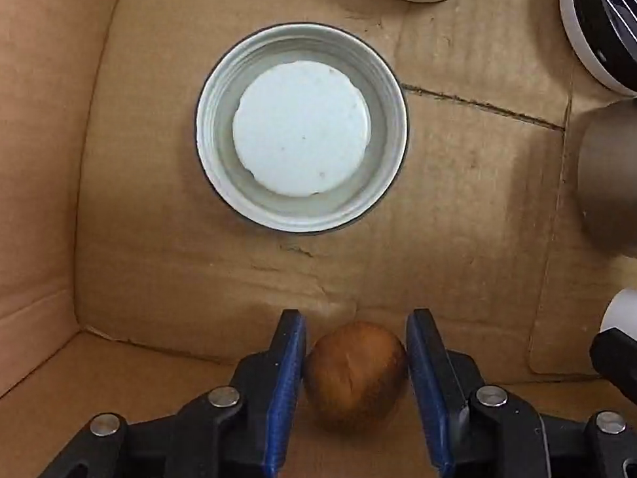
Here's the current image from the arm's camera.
How wide is the white liner from the gripper's point of view?
A: 43 mm
B: 73 mm
C: 123 mm
D: 26 mm
Answer: A
Distance of the white liner from the lens?
A: 66 mm
B: 124 mm
Answer: B
Please report the distance between the lens and the small round brown wooden ball.
A: 42 mm
B: 67 mm
C: 106 mm
Answer: C
